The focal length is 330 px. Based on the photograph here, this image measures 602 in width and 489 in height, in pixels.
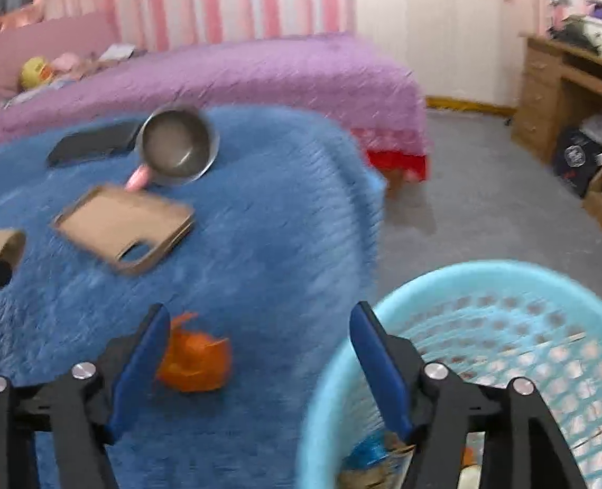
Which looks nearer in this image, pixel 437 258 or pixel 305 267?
pixel 305 267

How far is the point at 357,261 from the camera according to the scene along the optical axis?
30.8 cm

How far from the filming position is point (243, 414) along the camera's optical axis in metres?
0.136

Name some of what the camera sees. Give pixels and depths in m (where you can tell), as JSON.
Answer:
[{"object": "basket", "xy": [574, 296]}, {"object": "orange peel", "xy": [193, 357], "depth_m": 0.131}, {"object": "blanket", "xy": [257, 243], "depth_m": 0.230}]

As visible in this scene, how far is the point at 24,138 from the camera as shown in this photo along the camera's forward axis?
18.13 inches

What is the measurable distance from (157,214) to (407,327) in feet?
0.699

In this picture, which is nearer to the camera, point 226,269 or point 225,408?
point 225,408

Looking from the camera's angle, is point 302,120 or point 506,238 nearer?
point 302,120

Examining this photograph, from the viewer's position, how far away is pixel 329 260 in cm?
23.4

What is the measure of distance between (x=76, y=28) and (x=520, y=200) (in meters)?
3.294

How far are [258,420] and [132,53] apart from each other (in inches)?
126.23

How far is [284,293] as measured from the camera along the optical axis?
19.8 centimetres

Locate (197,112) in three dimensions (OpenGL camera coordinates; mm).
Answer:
(-98, 126, -283)

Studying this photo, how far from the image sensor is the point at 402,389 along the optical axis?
0.073 m

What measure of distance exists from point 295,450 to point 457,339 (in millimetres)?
166

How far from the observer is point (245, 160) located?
0.323m

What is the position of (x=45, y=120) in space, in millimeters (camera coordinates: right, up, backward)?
(-1019, 492, -944)

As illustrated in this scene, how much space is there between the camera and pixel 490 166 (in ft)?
4.826
